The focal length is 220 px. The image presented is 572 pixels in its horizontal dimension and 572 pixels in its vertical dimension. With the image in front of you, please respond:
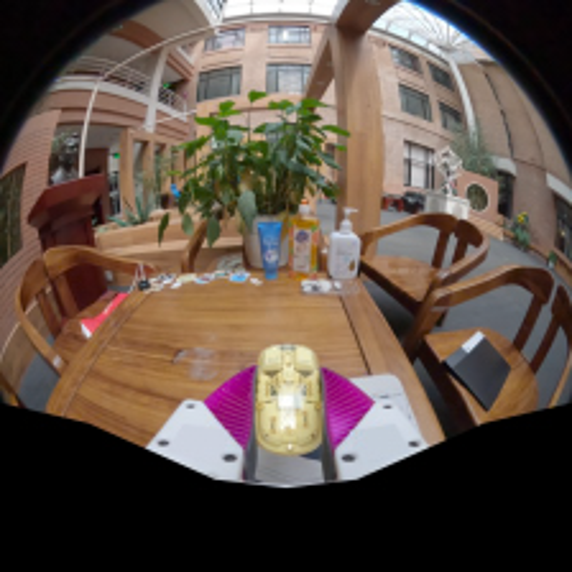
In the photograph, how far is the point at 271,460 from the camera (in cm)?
20.1

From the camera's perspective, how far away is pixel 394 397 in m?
0.274

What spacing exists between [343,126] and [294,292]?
1514 mm

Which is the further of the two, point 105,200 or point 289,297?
point 105,200

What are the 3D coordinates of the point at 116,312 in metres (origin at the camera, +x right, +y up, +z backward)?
(-0.453, -0.073, -0.462)

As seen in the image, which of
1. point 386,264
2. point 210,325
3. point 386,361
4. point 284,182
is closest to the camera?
point 386,361

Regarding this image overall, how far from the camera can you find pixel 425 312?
629 mm

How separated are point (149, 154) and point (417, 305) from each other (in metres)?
6.908

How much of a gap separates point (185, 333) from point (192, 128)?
8.888 meters

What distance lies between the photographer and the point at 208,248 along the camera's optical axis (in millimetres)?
1529

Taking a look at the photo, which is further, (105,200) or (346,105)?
(105,200)

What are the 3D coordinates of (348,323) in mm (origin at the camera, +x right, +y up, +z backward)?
(130, -79, -450)

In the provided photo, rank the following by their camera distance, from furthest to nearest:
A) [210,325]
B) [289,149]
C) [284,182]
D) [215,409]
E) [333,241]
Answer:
[284,182] → [289,149] → [333,241] → [210,325] → [215,409]

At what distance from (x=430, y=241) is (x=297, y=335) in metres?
3.969

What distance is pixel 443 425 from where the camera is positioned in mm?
618

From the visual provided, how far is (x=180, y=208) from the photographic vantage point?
42.37 inches

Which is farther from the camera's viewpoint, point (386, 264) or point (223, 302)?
point (386, 264)

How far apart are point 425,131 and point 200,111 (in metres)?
7.458

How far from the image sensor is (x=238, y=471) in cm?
5.5

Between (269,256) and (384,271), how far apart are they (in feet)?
2.337

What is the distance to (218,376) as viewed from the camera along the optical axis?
32.4cm

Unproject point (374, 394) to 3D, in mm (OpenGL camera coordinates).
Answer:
(130, -162, -285)

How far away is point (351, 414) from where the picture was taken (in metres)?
0.091
